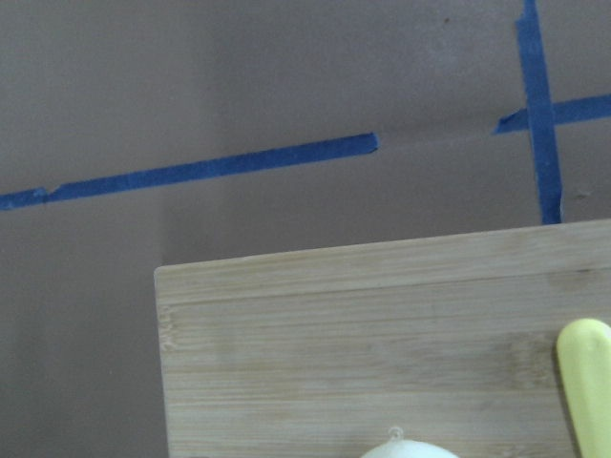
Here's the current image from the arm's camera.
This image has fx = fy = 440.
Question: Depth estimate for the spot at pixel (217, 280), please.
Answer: 0.215 m.

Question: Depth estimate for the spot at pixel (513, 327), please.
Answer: 0.180 m.

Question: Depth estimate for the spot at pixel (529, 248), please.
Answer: 0.180 m.

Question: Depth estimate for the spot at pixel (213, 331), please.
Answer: 0.214 m.

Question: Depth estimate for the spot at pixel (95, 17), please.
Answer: 0.255 m.

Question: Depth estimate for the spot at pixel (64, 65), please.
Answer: 0.260 m.

